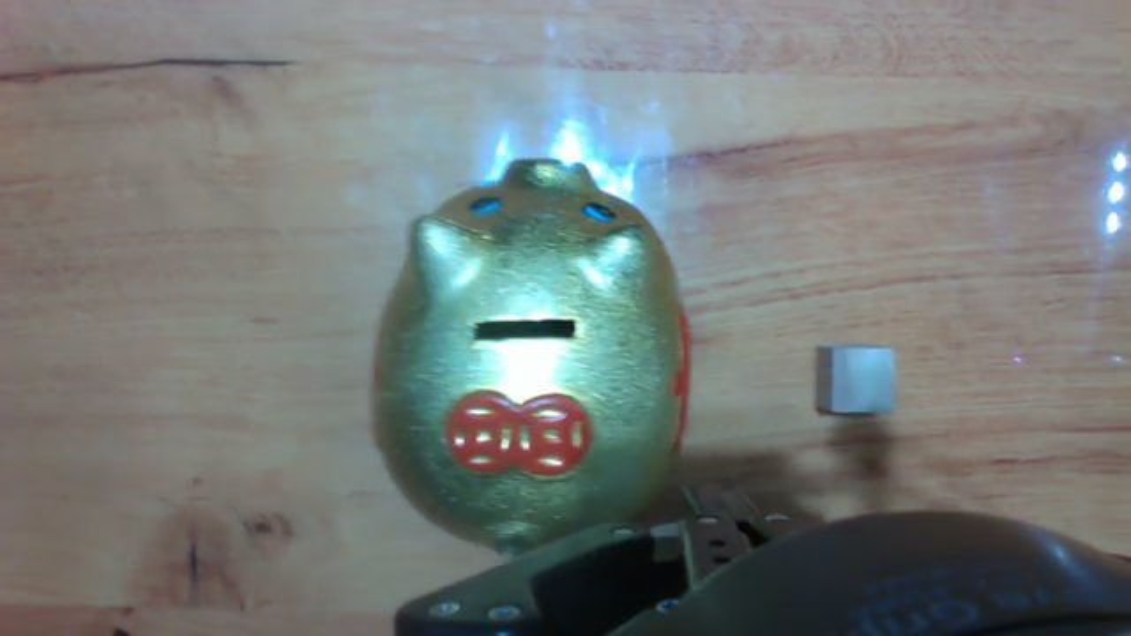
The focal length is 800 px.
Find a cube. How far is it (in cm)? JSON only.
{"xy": [856, 382], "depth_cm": 36.7}
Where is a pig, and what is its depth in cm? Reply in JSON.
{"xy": [529, 382], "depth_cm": 27.8}
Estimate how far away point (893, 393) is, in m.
0.368
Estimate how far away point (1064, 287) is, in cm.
39.7
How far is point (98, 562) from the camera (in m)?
0.400
